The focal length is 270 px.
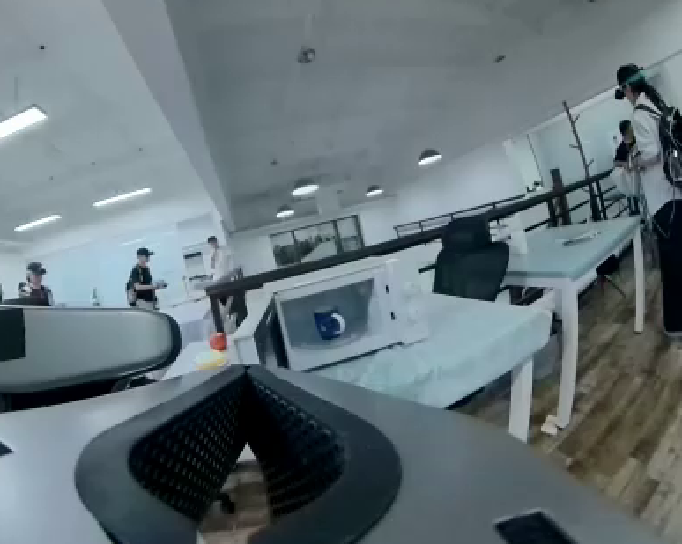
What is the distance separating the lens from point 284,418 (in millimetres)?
86

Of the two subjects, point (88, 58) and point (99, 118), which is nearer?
point (88, 58)

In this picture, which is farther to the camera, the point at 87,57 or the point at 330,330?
the point at 87,57

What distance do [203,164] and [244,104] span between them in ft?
5.750

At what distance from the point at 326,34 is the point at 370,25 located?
22.20 inches

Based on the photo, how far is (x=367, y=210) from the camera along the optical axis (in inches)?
244.93

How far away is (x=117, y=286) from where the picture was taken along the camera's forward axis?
399.2 centimetres

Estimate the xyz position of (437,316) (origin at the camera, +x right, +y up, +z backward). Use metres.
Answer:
(0.352, -0.160, -1.005)

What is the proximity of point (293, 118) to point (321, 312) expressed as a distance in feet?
13.743

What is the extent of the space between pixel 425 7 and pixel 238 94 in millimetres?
2681

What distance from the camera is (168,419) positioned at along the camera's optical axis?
2.42 inches

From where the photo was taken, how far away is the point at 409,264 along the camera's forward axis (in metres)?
0.788

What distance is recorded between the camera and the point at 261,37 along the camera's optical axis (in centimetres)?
217.5

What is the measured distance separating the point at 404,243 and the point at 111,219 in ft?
17.917

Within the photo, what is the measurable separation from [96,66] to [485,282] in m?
3.738

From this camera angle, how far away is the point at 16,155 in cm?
178.7

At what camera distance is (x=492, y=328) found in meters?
0.794

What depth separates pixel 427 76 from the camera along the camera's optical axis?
13.049 feet

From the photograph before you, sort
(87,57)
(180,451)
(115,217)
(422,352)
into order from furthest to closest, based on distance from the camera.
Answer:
1. (115,217)
2. (87,57)
3. (422,352)
4. (180,451)

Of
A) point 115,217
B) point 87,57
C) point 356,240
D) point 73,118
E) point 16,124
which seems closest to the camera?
point 16,124

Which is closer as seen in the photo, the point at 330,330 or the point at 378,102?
the point at 330,330

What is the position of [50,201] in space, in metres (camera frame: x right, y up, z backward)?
(-5.550, 1.243, -3.089)

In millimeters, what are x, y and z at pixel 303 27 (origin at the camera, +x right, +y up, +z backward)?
(-222, 2664, -2239)
